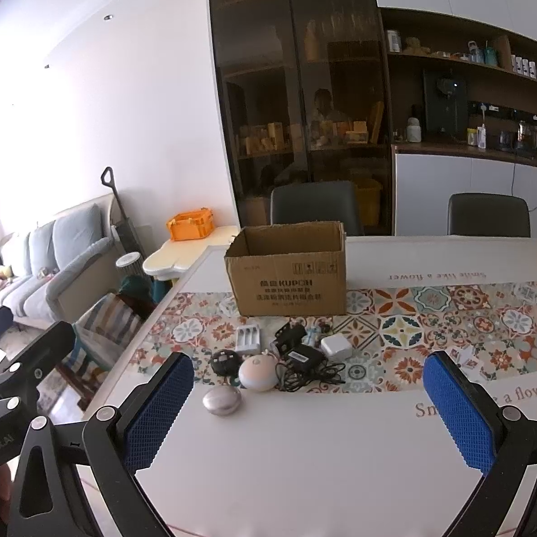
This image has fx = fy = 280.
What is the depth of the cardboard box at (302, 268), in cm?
53.2
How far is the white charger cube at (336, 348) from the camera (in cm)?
48.3
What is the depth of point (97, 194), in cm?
184.7
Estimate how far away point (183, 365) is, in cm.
9.9
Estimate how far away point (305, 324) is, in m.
0.560
